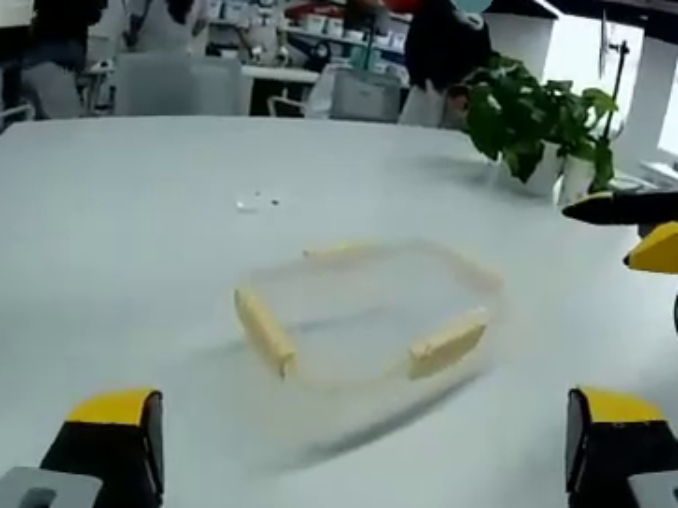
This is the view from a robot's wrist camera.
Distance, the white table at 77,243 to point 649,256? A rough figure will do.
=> My estimate is 48 centimetres.
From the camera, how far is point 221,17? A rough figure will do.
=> Maybe 437 centimetres.
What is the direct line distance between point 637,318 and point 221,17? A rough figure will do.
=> About 544 centimetres.
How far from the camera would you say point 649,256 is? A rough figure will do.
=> 17 centimetres from the camera.
